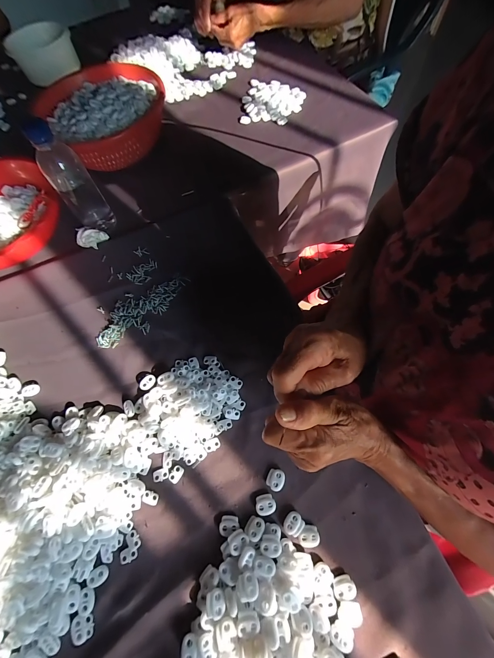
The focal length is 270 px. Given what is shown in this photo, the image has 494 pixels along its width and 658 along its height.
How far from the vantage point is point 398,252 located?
22.3 cm

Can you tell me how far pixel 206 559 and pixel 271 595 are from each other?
0.073m

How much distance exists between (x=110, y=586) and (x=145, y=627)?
0.053 m

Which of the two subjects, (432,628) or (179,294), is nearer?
(432,628)

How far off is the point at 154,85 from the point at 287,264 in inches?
24.58

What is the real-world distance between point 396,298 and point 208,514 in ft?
0.985

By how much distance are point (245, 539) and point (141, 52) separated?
1.032 meters

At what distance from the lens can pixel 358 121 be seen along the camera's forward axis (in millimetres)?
580

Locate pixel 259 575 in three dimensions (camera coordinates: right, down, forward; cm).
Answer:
(1.2, 24.8, 27.4)

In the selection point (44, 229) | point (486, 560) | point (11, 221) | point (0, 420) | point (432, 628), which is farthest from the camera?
point (11, 221)

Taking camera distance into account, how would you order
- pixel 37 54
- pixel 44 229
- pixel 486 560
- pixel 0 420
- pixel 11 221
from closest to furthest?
1. pixel 486 560
2. pixel 0 420
3. pixel 44 229
4. pixel 11 221
5. pixel 37 54

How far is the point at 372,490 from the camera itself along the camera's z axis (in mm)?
309

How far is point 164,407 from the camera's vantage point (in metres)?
0.349

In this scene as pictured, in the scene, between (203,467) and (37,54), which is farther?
(37,54)

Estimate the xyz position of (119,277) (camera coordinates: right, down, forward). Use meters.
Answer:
(-0.208, -0.084, 0.447)

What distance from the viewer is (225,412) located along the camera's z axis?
348mm

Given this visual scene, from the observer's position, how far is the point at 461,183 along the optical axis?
0.613ft

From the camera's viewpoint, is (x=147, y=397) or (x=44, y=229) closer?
(x=147, y=397)

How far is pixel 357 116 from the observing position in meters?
0.592

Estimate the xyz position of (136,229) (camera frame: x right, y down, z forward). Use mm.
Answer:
(-202, -182, 499)

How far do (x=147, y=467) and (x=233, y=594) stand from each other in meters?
0.155

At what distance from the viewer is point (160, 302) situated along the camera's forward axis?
16.60 inches

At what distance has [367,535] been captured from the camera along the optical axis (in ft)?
0.956
